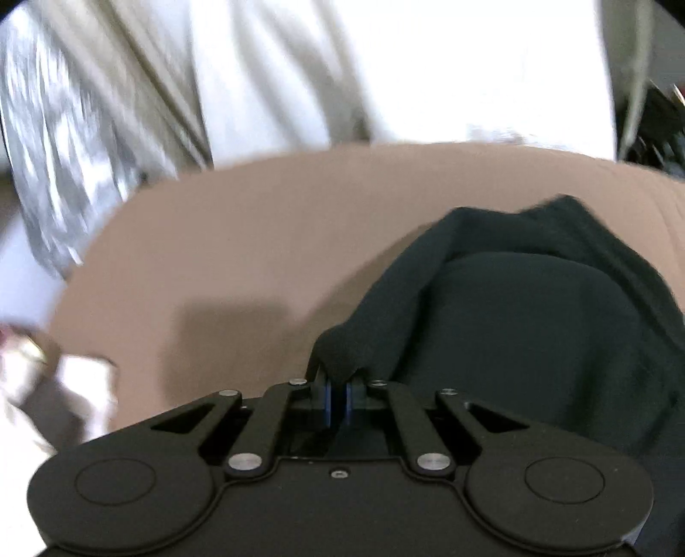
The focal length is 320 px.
* **viewer distance to the spot at pixel x=122, y=405:** 27.3 cm.
* **camera range to the spot at pixel x=179, y=187:** 46.1 cm.
* **closest to lens, the spot at pixel x=367, y=91 or the spot at pixel x=75, y=251:** The spot at pixel x=367, y=91.
* **the spot at pixel x=136, y=163 vs the spot at pixel x=397, y=153 nearer camera:** The spot at pixel x=397, y=153.
* **estimated depth of the spot at pixel x=324, y=122:** 54.5 cm.
